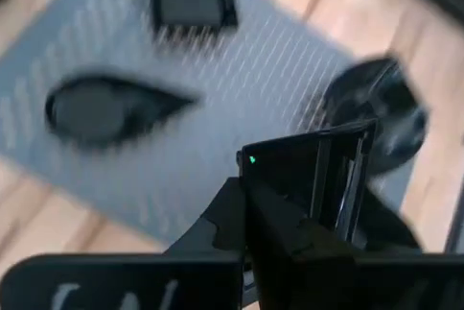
What's the physical length of the teardrop plate at 108,109?
Around 8.5 cm, longest side.
Would you mind estimating how wide the teardrop plate at 108,109 is?
Looks like 4.2 cm.
Please identify which of the square black mini plate at 315,180 and the teardrop plate at 108,109 is nearest the camera.
It looks like the square black mini plate is nearer.
Measure the straight-line distance from the square black mini plate at 315,180 to the teardrop plate at 108,109.
It's about 14.0 cm.
